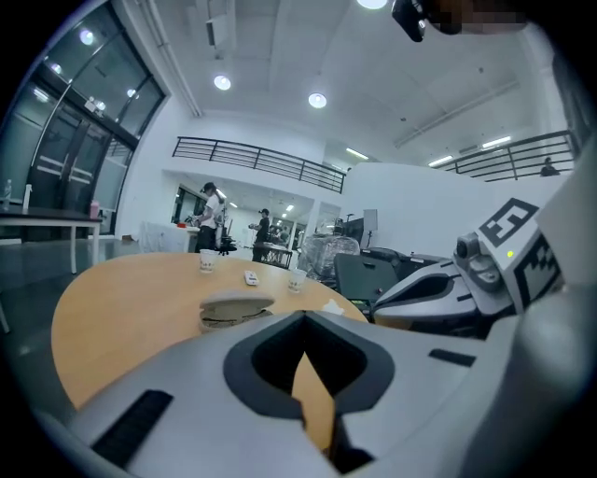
The range from the camera to point 312,267 is five feet.
The distance between the camera and point 264,192 comes out to fourteen feet.
Between point 270,322 and point 263,119, the lens is nearest to point 270,322.
Measured in 3D, the distance from point 279,299 to point 264,192 is fourteen feet.
From the camera's viewpoint, the closer of point 279,299 and point 352,159 is point 279,299.
The actual distance between point 226,164 and point 263,119 is close to seven feet.
